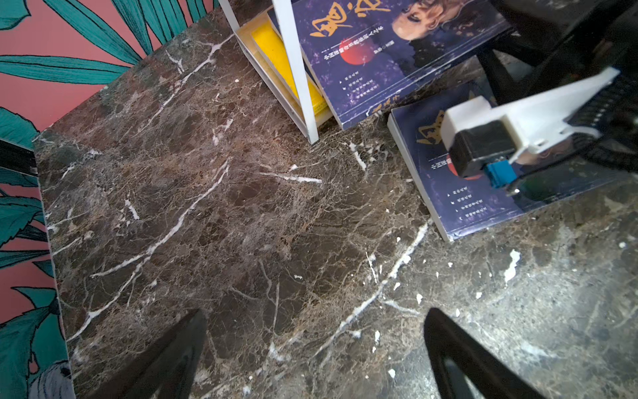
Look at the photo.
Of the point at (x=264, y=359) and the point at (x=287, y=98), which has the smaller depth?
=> the point at (x=264, y=359)
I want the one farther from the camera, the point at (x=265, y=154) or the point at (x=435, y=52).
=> the point at (x=265, y=154)
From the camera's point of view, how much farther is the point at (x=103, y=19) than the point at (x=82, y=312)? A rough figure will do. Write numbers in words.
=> seven centimetres
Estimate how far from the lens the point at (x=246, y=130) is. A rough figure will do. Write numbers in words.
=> thirty-two centimetres
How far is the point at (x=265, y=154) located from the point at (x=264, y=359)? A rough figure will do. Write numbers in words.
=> twenty-two centimetres
